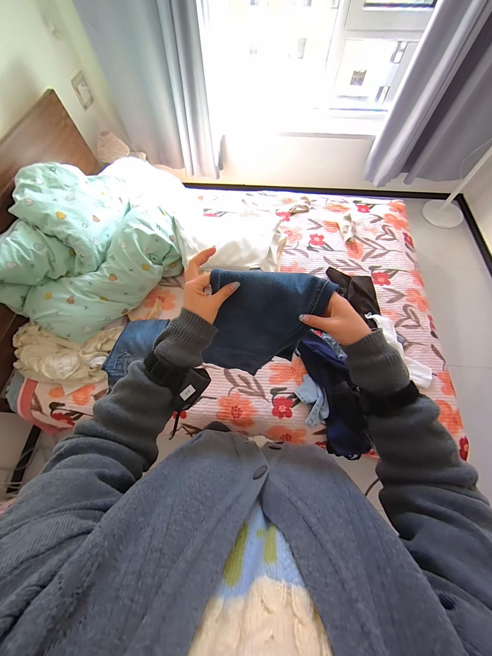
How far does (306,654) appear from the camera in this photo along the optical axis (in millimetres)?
128

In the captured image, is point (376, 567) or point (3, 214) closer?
point (376, 567)

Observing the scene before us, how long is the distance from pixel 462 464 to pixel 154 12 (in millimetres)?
2197

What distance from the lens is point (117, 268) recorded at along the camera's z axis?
1.035m

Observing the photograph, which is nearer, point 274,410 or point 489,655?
point 489,655

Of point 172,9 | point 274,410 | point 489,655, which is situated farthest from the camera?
point 172,9

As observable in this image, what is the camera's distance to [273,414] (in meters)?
1.002

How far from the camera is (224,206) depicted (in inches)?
61.58

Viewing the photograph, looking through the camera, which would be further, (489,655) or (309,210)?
(309,210)

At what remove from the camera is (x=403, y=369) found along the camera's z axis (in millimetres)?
322

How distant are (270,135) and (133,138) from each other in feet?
3.457

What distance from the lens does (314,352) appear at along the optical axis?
3.407 feet

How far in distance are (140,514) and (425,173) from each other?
8.675ft

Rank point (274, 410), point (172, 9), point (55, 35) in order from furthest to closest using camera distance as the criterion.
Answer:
point (55, 35) → point (172, 9) → point (274, 410)

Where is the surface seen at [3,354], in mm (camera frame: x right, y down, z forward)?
(-1064, 117, 1028)

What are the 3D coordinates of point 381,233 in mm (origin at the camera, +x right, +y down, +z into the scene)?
(807, -564, 1400)

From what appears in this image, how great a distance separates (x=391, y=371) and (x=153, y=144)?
2353 mm

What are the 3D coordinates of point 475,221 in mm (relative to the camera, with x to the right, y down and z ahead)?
(1839, -851, 1874)

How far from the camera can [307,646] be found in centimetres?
13.2

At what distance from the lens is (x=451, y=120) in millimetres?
1490

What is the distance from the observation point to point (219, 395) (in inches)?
40.57

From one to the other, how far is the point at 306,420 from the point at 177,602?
90.1 cm

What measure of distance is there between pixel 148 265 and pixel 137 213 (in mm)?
248
